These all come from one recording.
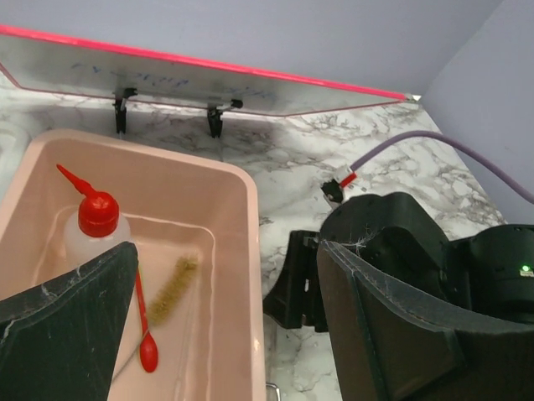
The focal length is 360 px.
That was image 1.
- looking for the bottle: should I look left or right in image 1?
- Left
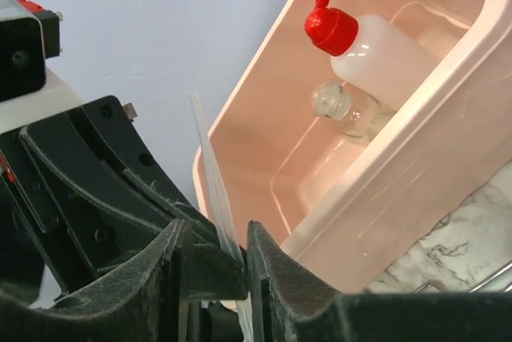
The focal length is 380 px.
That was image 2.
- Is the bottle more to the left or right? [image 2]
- Right
